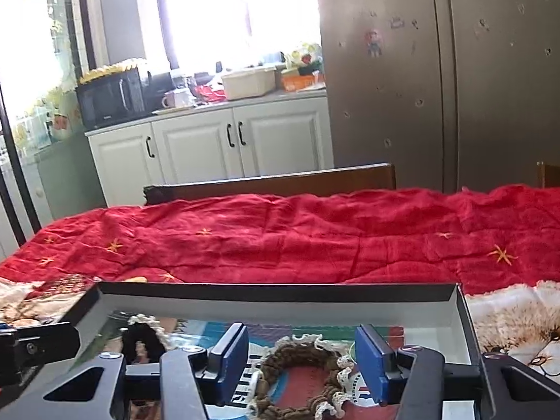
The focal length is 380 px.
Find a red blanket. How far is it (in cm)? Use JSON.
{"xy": [504, 237], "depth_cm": 36.6}
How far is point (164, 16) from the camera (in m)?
1.875
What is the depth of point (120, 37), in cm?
187.7
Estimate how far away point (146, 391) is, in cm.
8.2
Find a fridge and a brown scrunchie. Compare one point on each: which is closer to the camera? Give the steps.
Fridge: at (445, 29), depth ≈ 103.8 cm
Brown scrunchie: at (293, 354), depth ≈ 24.6 cm
Compare the depths: 24.6 < 103.8
Answer: brown scrunchie
